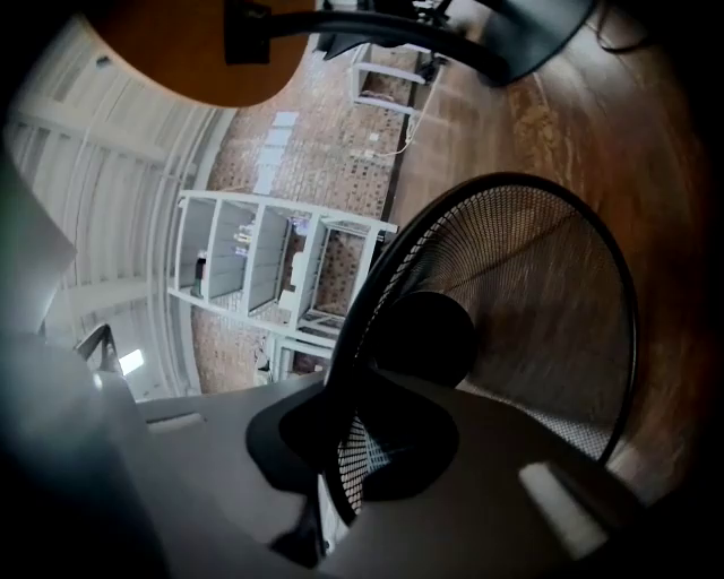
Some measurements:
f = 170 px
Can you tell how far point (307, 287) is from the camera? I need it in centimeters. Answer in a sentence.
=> The depth of point (307, 287) is 132 centimeters.
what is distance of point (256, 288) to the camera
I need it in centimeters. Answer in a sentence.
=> The estimated depth of point (256, 288) from the camera is 127 centimeters.
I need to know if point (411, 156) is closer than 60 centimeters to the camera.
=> nope
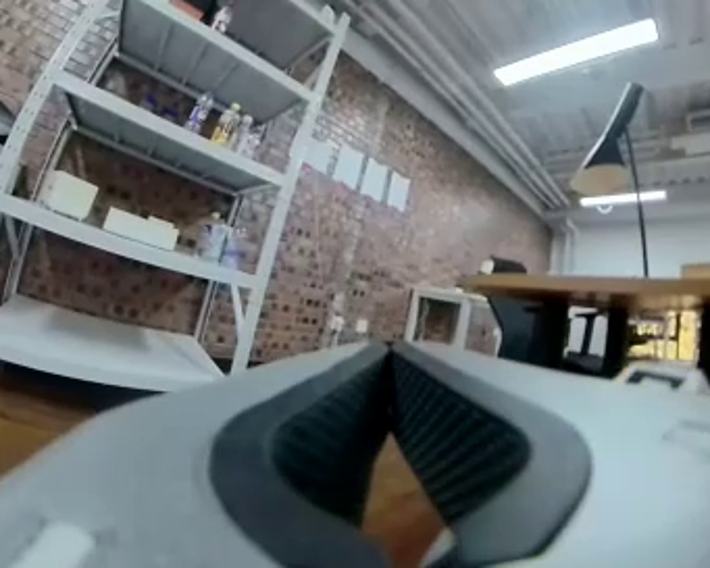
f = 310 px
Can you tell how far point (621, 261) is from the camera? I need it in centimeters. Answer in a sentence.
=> The depth of point (621, 261) is 402 centimeters.
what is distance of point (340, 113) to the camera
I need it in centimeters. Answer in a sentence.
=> The estimated depth of point (340, 113) from the camera is 193 centimeters.
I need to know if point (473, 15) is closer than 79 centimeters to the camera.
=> nope
